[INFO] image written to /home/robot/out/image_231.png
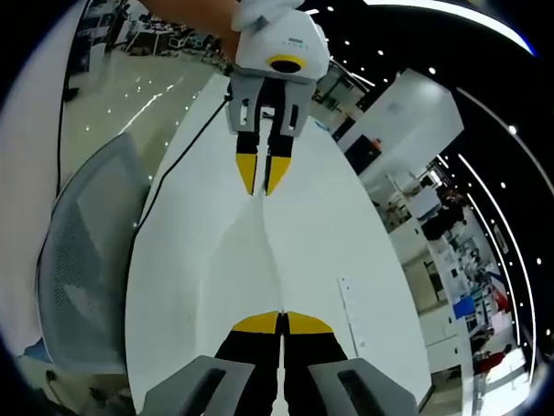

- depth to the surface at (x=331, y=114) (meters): 5.113
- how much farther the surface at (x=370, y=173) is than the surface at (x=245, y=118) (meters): 2.765
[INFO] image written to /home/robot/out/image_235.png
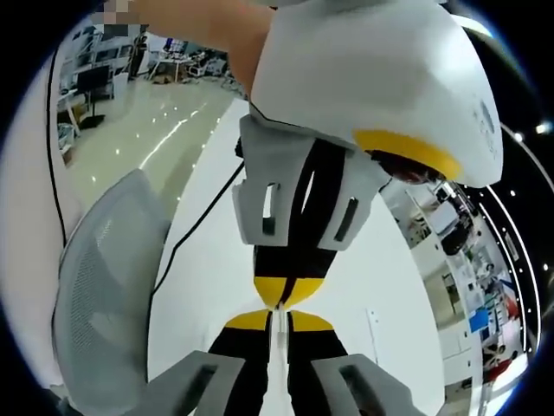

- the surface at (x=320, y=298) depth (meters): 0.444
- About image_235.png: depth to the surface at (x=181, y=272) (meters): 0.338
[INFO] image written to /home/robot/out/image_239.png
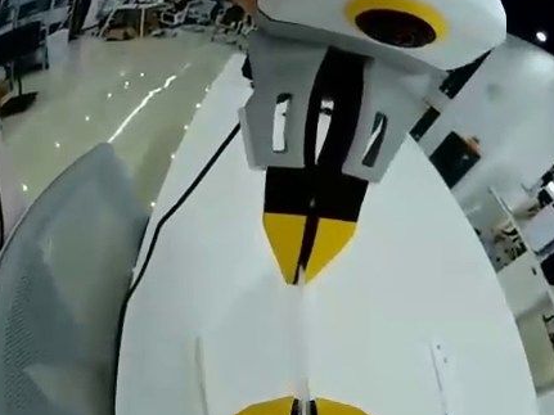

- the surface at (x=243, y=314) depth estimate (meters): 0.378
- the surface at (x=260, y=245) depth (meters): 0.483
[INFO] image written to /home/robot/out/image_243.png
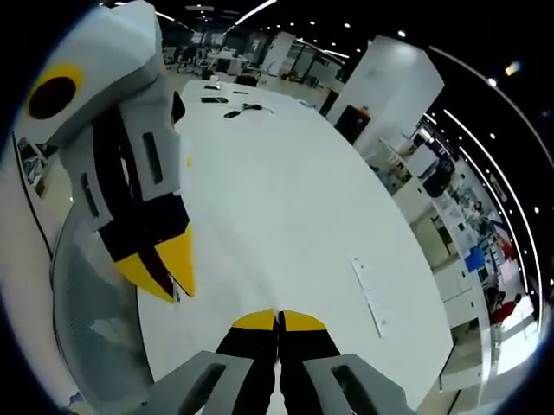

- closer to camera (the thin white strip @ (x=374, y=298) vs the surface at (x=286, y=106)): thin white strip @ (x=374, y=298)
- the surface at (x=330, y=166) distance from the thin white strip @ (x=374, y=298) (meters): 0.630
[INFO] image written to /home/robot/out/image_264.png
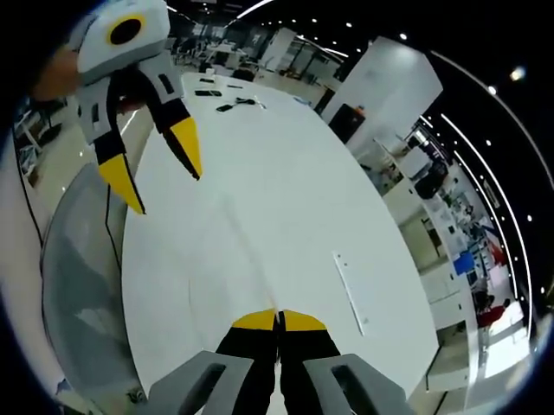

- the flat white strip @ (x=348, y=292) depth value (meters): 0.501
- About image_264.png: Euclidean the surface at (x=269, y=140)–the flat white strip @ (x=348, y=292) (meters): 0.690
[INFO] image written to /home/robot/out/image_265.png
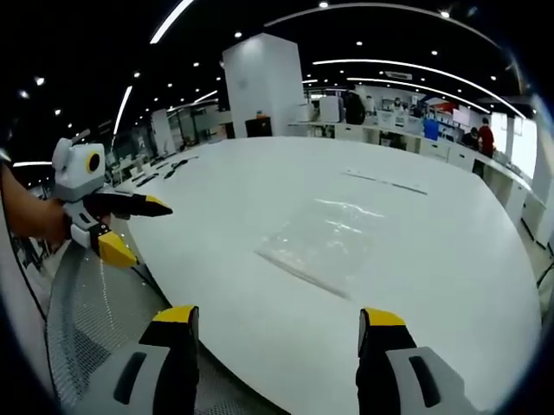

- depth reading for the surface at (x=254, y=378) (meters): 0.138
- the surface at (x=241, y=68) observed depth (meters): 2.413
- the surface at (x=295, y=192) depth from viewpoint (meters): 0.475
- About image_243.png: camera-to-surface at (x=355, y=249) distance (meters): 0.572
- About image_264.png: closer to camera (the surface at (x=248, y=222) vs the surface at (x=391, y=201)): surface at (x=248, y=222)
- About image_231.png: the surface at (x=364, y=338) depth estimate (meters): 0.464
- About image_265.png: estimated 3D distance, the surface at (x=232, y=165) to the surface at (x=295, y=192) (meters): 0.435
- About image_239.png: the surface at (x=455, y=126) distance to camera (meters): 2.588
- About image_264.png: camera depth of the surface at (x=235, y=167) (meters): 0.577
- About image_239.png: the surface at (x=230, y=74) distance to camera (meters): 1.109
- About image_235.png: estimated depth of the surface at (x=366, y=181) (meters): 0.080
